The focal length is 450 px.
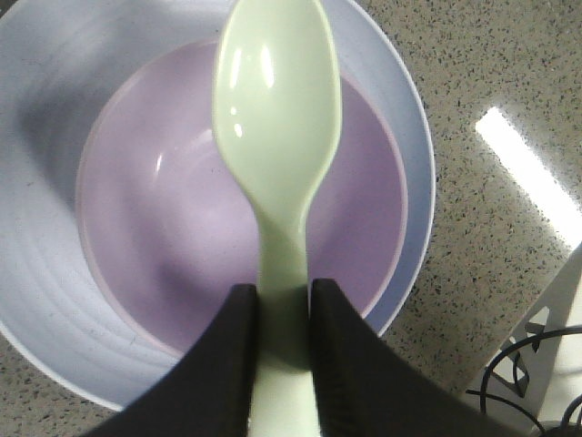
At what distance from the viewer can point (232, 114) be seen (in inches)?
4.87

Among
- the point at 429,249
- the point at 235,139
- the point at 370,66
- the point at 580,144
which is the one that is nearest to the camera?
the point at 235,139

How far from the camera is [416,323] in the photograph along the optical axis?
0.864ft

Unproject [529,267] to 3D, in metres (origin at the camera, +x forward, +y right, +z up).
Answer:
(0.284, 0.157, -0.042)

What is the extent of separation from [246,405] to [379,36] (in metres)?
0.210

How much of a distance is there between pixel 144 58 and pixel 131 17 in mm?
19

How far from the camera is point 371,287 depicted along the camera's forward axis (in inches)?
7.72

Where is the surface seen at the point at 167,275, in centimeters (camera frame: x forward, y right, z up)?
(20.9, -5.2, -3.5)

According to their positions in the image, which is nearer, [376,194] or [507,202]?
[376,194]

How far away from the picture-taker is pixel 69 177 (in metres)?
0.204

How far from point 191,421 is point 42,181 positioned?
169mm

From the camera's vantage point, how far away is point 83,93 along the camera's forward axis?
0.673 feet

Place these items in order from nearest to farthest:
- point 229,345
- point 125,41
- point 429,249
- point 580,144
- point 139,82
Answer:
1. point 229,345
2. point 139,82
3. point 125,41
4. point 429,249
5. point 580,144

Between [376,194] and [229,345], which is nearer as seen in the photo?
[229,345]

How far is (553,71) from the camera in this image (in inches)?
11.35

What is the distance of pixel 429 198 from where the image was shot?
0.240m

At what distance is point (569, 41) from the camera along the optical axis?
29.1cm

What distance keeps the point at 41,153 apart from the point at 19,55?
0.135 feet

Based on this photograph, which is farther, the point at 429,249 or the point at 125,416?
the point at 429,249

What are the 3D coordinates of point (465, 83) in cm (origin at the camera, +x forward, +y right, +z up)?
(27.3, 11.2, 7.0)

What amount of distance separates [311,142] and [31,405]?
0.190 metres

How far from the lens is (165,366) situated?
0.686ft
